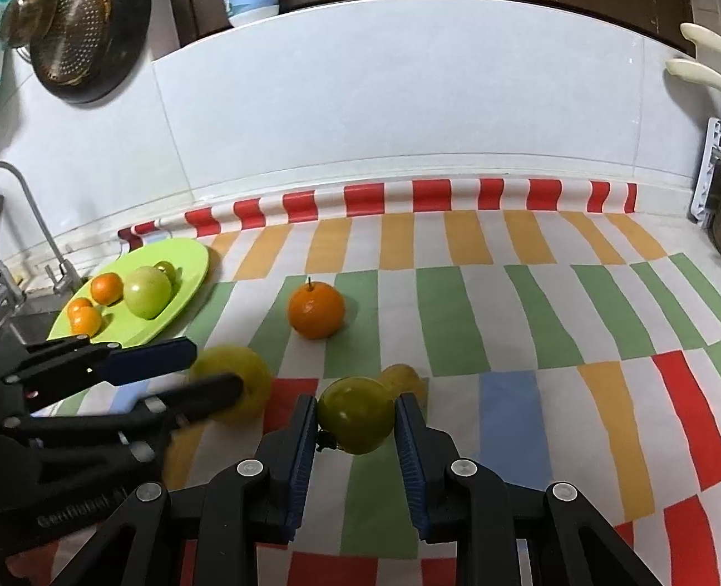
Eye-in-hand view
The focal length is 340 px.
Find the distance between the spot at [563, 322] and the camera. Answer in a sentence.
Seen from the camera, the spot at [563, 322] lies at a depth of 22.1 centimeters.
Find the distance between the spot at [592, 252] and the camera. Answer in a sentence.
Seen from the camera, the spot at [592, 252] lies at a depth of 28.1 centimeters.
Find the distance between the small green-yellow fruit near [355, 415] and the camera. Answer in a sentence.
Seen from the camera, the small green-yellow fruit near [355, 415] lies at a depth of 10.7 centimeters.
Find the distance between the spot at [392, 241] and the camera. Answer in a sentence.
Seen from the camera, the spot at [392, 241] lies at a depth of 33.2 centimeters.
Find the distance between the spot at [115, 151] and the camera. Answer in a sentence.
Seen from the camera, the spot at [115, 151] lies at a depth of 35.4 centimeters.
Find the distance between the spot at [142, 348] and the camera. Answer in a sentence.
Seen from the camera, the spot at [142, 348] lies at a depth of 15.2 centimeters.
